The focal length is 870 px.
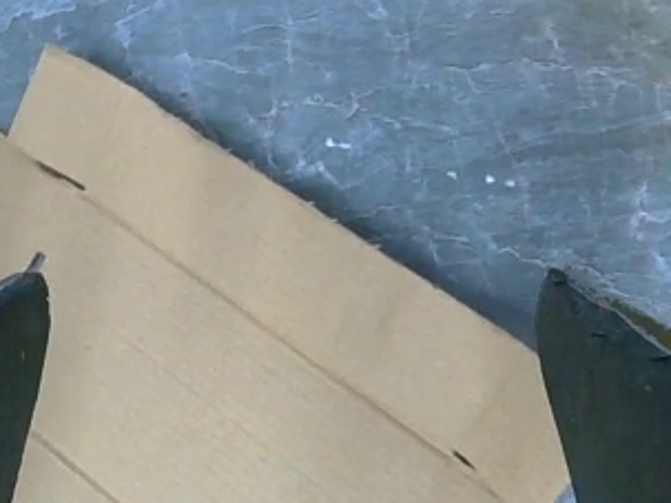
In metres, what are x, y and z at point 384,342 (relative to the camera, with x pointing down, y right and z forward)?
(0.032, 0.017, 0.312)

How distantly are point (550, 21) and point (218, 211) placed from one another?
142mm

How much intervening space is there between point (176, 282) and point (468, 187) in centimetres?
11.7

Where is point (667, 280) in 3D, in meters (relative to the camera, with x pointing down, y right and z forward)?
(0.009, 0.112, 0.299)

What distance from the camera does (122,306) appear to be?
13.33 inches

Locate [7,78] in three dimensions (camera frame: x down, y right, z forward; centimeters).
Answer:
(-7.3, -13.9, 35.7)

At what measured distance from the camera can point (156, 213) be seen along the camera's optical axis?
1.101 ft

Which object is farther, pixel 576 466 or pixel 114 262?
pixel 114 262

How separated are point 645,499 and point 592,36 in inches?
9.21

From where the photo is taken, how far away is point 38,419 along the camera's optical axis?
0.342m

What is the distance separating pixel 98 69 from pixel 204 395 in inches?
5.18

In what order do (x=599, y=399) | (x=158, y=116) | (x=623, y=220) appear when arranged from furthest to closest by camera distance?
(x=158, y=116), (x=623, y=220), (x=599, y=399)

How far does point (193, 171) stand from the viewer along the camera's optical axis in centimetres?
33.2

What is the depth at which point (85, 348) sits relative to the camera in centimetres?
34.0

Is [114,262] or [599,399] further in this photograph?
[114,262]

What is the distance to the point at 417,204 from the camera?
31.8cm

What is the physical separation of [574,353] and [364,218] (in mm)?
193

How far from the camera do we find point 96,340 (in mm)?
340

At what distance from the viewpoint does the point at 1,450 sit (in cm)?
12.8

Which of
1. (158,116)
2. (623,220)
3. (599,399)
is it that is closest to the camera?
(599,399)

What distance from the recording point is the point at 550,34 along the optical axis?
1.026 ft

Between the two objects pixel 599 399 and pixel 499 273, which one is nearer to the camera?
pixel 599 399
